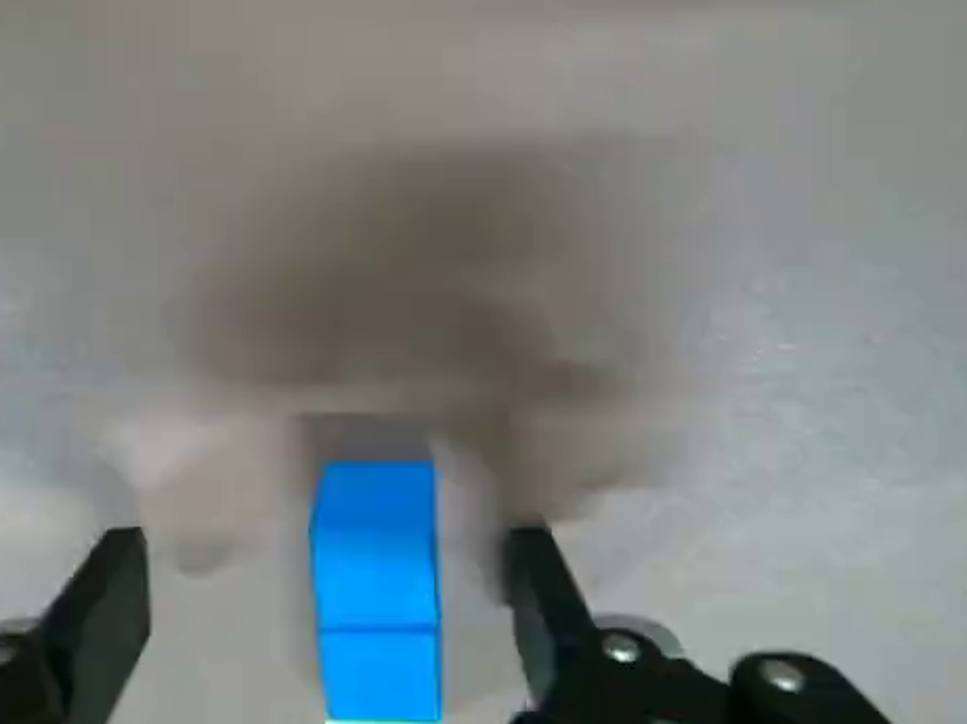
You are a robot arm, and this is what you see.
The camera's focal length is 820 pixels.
Prompt: The blue cube — real length?
Response: 2.7cm

Prompt: Would a 3cm slot accommodate the blue cube widthwise?
Options: No | Yes
Response: Yes

Prompt: What distance separates the blue cube from the camera?
Options: 34.8cm | 12.0cm | 20.5cm | 59.1cm
Response: 12.0cm

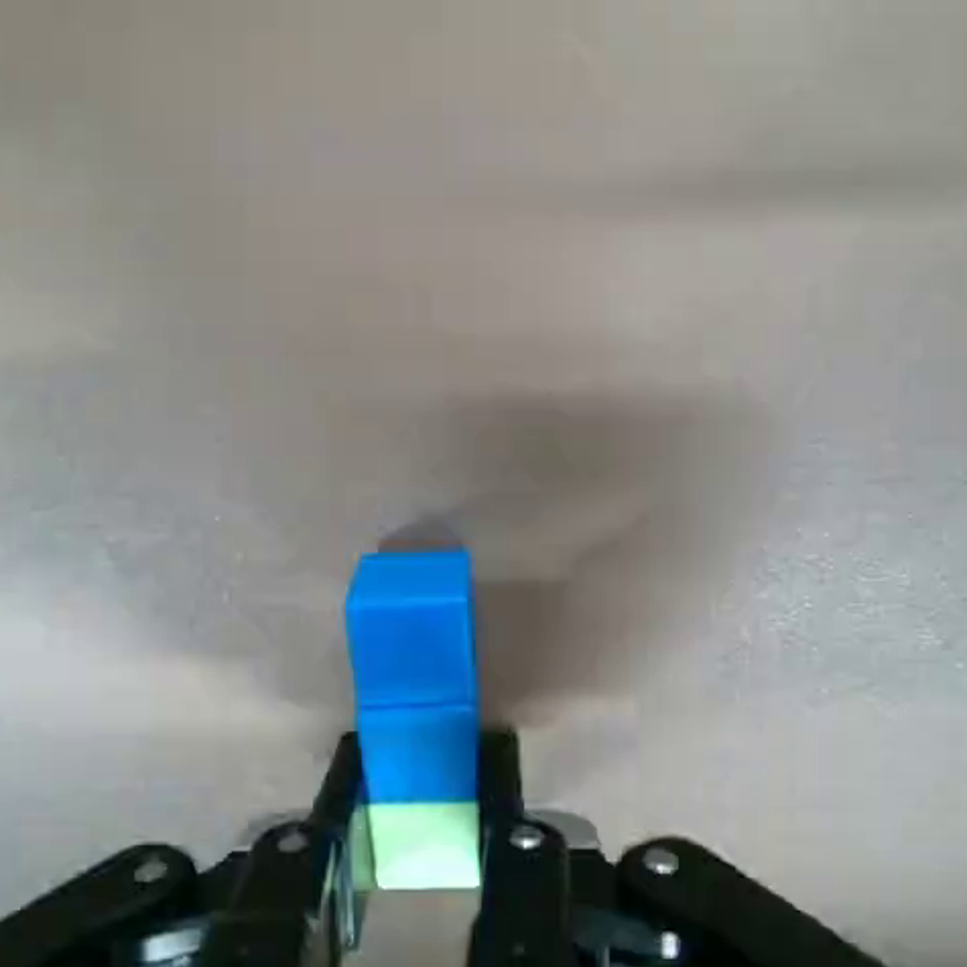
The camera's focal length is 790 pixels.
Prompt: The blue cubes — real length?
Options: 26.8cm | 12.3cm | 5.7cm | 2.6cm
Response: 5.7cm

Prompt: What distance separates the pale green block from the camera?
Options: 20.0cm | 8.7cm | 5.7cm | 13.2cm
Response: 13.2cm

